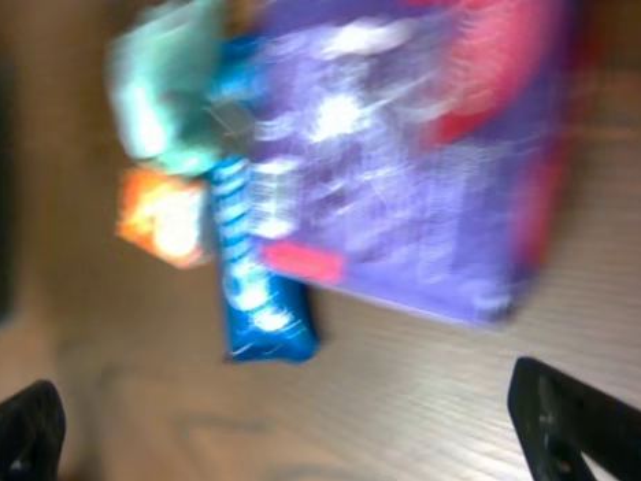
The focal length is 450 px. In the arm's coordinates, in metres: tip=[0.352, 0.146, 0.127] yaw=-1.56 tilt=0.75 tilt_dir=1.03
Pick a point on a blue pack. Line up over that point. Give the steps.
Blue pack: pixel (271, 335)
Spot straight below the gripper: (463, 306)
Error right in the image: about -0.096 m
Error up in the image: about -0.026 m
Image right, in the arm's axes = (cos(yaw), sin(yaw)) = (cos(-1.56), sin(-1.56)) = (0.011, -1.000)
Image up, in the arm's axes = (-sin(yaw), cos(yaw)) = (1.000, 0.011)
Move = error right * image right + error up * image up = -0.096 * (0.011, -1.000) + (-0.026) * (1.000, 0.011) = (-0.027, 0.096) m
Target = tip + move = (0.352, 0.146) + (-0.027, 0.096) = (0.325, 0.242) m
Length of the move = sqrt((-0.027)^2 + 0.096^2) = 0.100 m
Lined up to begin with (within 0.02 m)? 0.100 >= 0.02, so no
